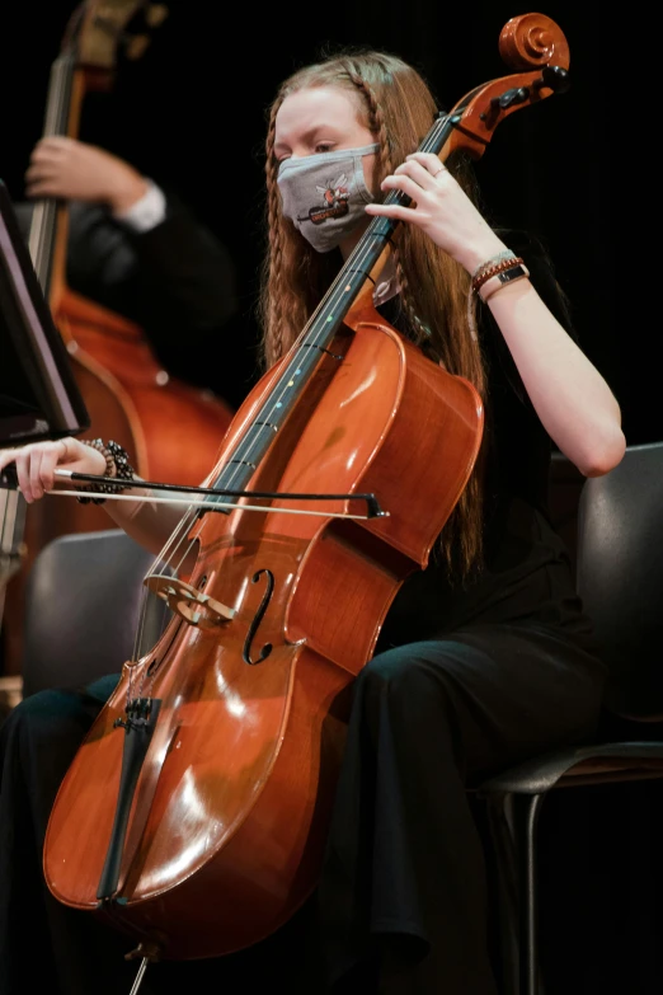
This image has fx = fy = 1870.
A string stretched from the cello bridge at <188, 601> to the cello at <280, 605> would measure 0.10 m.
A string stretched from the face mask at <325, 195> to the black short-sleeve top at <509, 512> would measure 0.45 m.
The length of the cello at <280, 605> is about 1.08 m.
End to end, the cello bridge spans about 0.10 m.
